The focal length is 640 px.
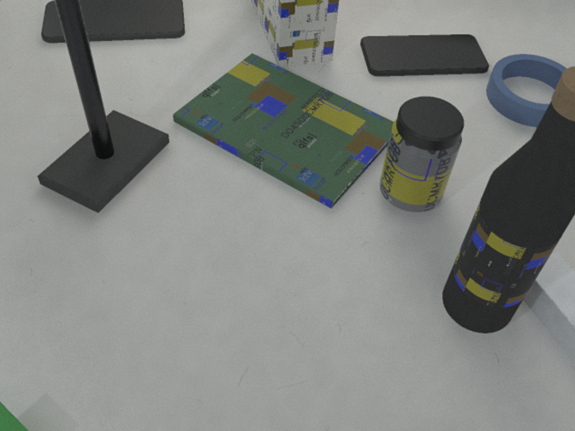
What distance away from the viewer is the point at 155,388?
472mm

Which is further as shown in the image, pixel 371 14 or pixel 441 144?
pixel 371 14

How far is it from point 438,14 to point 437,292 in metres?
0.424

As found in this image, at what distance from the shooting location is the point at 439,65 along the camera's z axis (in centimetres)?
72.3

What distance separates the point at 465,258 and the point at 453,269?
0.028 meters

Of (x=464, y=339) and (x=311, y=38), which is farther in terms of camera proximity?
(x=311, y=38)

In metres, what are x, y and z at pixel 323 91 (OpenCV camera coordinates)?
(0.039, -0.133, 0.682)

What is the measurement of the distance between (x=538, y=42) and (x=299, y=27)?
31.1 cm

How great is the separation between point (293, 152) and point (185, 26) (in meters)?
0.249

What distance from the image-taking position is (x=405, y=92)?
2.302 feet

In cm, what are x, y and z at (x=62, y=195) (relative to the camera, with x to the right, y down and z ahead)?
(-20.2, -1.8, 58.3)

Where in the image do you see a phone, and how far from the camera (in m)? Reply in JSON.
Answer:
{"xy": [121, 20], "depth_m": 0.749}

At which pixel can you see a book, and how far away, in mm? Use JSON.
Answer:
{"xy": [288, 127], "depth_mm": 643}

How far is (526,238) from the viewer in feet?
1.365

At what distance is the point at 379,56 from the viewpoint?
2.387 feet

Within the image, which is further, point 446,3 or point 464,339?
point 446,3

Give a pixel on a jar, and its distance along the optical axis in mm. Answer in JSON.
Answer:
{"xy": [421, 153], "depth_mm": 530}

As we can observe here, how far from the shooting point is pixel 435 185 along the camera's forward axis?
22.01 inches

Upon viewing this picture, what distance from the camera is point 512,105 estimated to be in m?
0.669

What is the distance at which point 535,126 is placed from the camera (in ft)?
2.211
